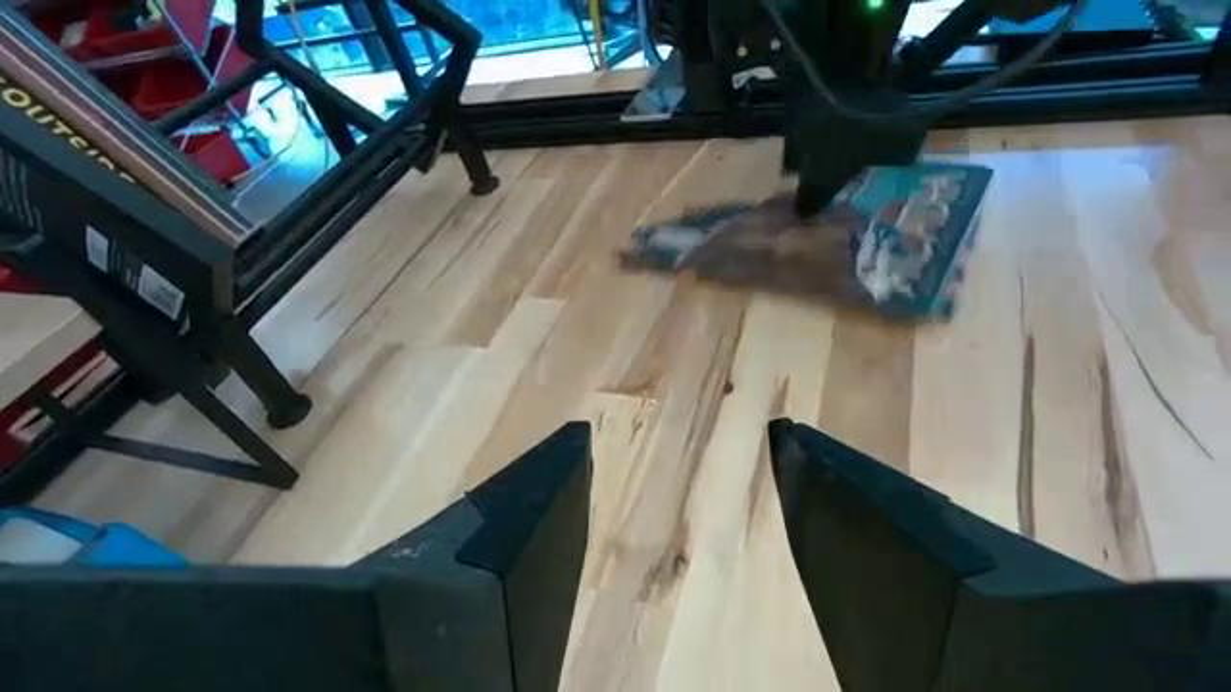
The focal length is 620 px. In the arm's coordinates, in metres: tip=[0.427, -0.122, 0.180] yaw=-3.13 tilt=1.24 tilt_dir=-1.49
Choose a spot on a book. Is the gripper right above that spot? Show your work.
Book: at (920, 231)
Spot straight below the gripper: below the picture
Offset right in the picture: about 0.155 m
Offset up in the picture: about 0.288 m
Picture right, in the arm's axes = (cos(yaw), sin(yaw)) = (cos(-3.13), sin(-3.13)) = (-1.000, -0.012)
Picture up, in the arm's axes = (-sin(yaw), cos(yaw)) = (0.012, -1.000)
Move = offset right * picture right + offset up * picture up = 0.155 * (-1.000, -0.012) + 0.288 * (0.012, -1.000) = (-0.152, -0.290) m
New position = tip + move = (0.427, -0.122) + (-0.152, -0.290) = (0.275, -0.412) m
Distance to move = sqrt((-0.152)^2 + (-0.290)^2) = 0.327 m
Lined up (within 0.02 m)? 0.327 >= 0.02, so no
